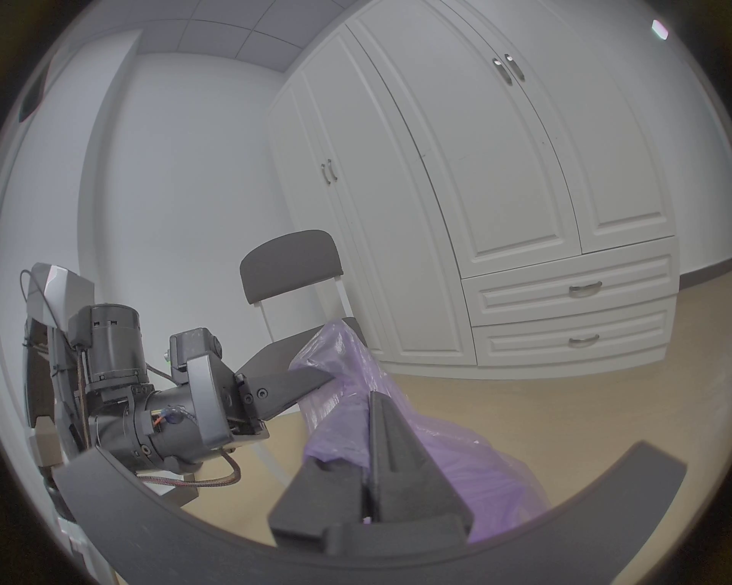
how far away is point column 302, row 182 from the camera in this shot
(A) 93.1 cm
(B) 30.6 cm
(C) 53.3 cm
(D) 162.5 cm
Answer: A
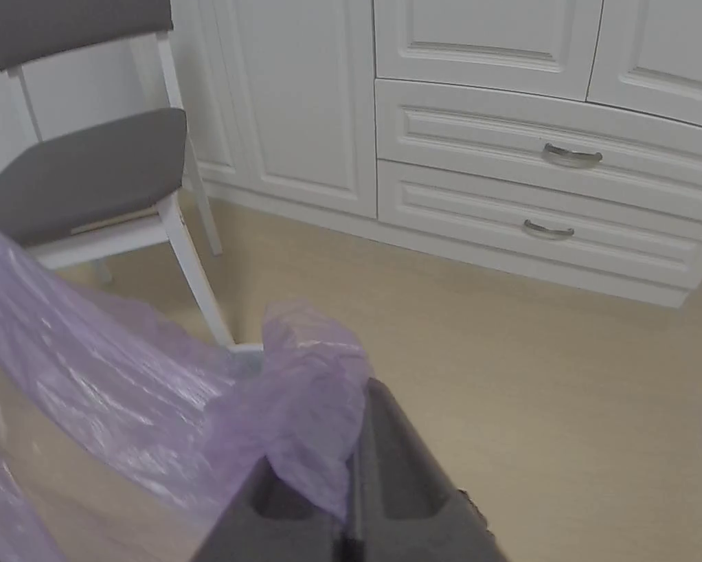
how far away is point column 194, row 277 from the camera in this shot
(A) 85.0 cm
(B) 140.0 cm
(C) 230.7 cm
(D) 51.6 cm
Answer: D
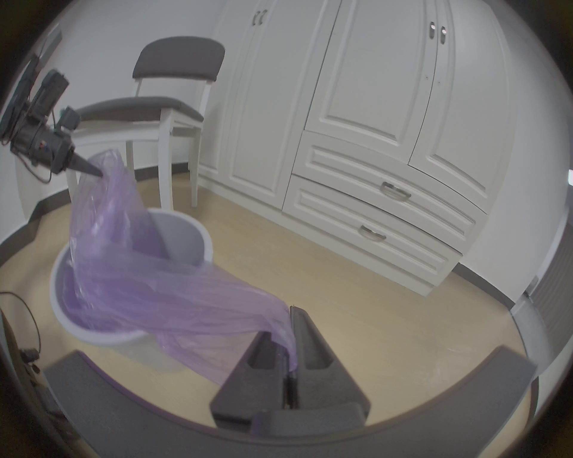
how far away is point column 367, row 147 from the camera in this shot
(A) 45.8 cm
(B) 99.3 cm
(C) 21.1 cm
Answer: A
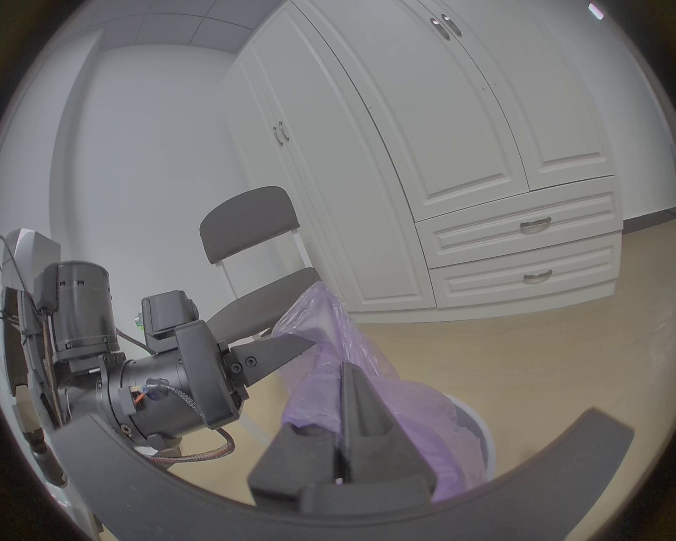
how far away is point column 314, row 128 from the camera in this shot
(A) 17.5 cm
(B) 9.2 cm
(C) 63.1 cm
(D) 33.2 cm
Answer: C
